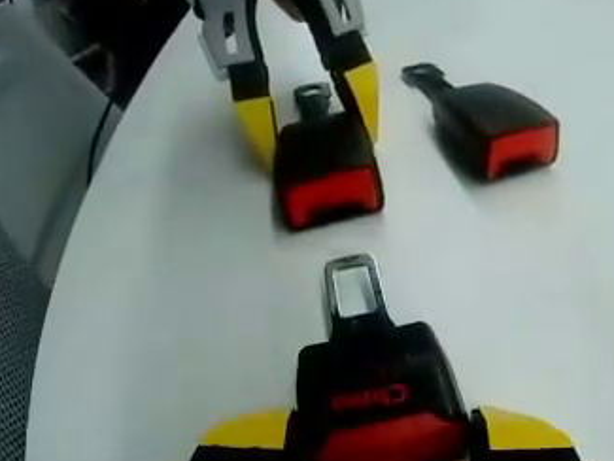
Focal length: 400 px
how much farther is the surface at <603, 261> compared to the surface at <539, 390>
[cm]
Answer: With the surface at <539, 390> set to zero depth, the surface at <603, 261> sits at 3.1 cm.
which is deeper the surface at <601, 246> or the surface at <611, 70>
Answer: Of the pair the surface at <601, 246> and the surface at <611, 70>, the one farther out is the surface at <611, 70>.
At what distance from the camera does the surface at <144, 356> appear? [cm]
Answer: Seen from the camera, the surface at <144, 356> lies at a depth of 18.0 cm.
Identify whichever of the surface at <80, 144> and the surface at <68, 446> lies farther from the camera.
Answer: Of the two, the surface at <80, 144> and the surface at <68, 446>, the farther is the surface at <80, 144>.
How far is the surface at <144, 356> located from the surface at <539, 390>? [cm]
Answer: The surface at <144, 356> and the surface at <539, 390> sit about 17.8 cm from each other.
